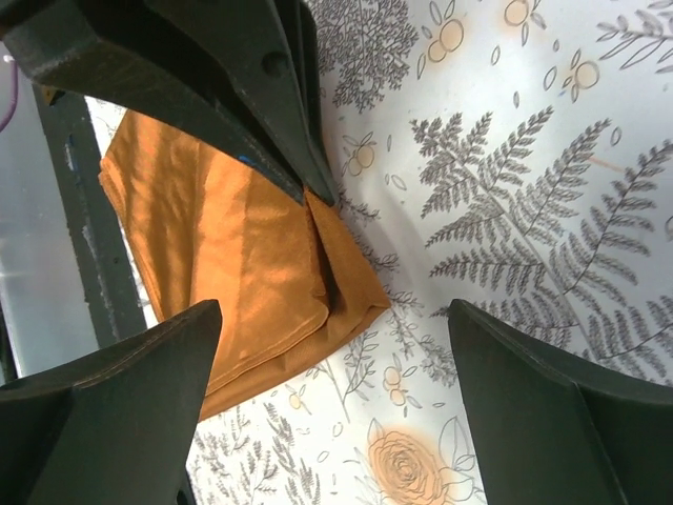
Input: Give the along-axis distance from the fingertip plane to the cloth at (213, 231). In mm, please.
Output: The cloth at (213, 231) is 95 mm ahead.
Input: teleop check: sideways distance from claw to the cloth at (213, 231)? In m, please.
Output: For the cloth at (213, 231): 0.075 m to the left.
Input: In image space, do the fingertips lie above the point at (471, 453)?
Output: Yes.
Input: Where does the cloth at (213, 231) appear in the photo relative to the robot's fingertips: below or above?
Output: The cloth at (213, 231) appears above the robot's fingertips in the photo.
